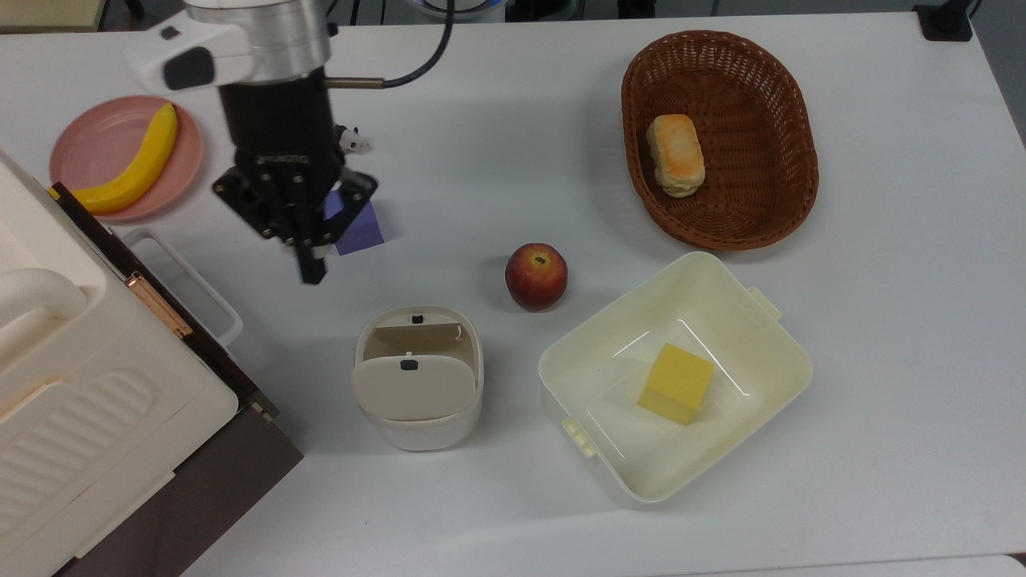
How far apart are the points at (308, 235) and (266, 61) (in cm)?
14.9
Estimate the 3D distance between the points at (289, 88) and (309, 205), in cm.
9.2
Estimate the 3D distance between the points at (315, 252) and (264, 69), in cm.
16.5
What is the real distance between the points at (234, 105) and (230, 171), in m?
0.08
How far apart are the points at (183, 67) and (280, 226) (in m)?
0.15
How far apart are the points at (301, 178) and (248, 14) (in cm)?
12.4
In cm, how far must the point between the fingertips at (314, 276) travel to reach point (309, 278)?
1.0
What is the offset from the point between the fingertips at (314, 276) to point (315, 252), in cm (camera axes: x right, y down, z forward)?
0.7, -1.9, -2.4
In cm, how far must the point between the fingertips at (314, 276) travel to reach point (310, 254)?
3.3
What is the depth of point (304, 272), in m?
0.59
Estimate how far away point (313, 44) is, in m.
0.47
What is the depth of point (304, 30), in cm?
46.0
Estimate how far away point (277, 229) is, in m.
0.57
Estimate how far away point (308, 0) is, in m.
0.46
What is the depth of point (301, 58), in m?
0.47
